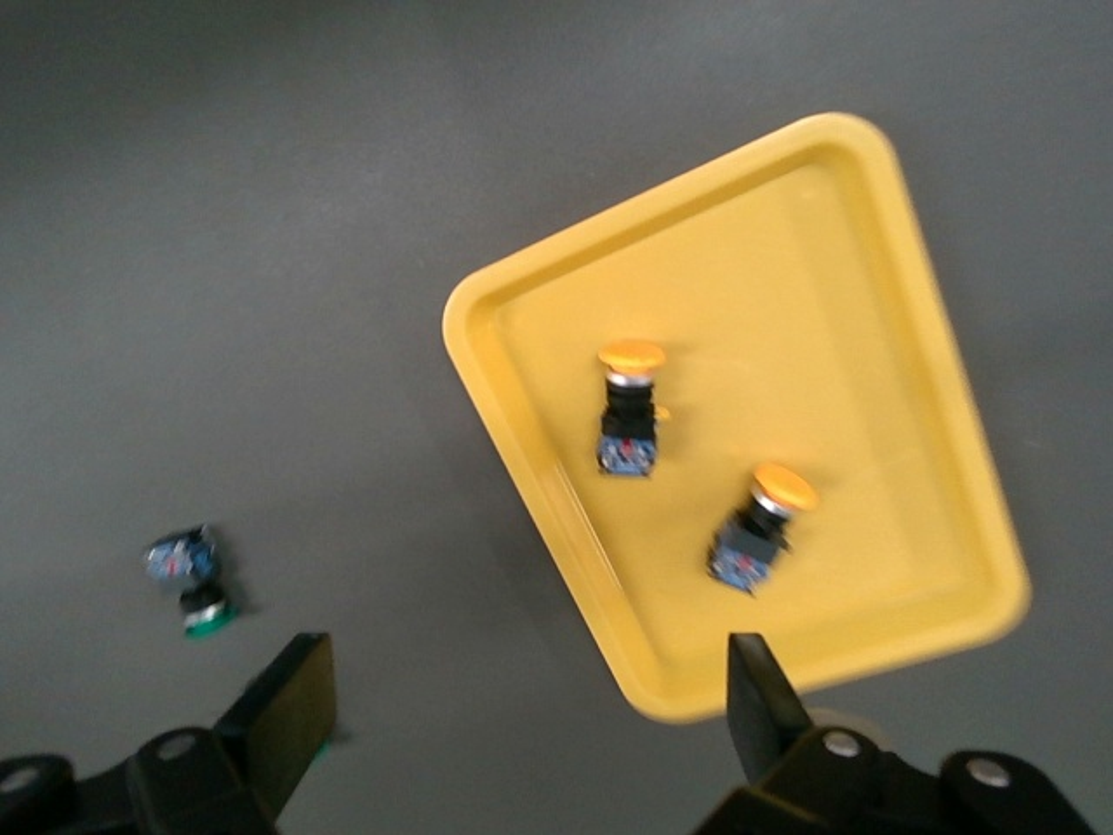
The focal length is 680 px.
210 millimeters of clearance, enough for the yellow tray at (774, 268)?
No.
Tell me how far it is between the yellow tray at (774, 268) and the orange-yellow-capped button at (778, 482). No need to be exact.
126 millimeters.
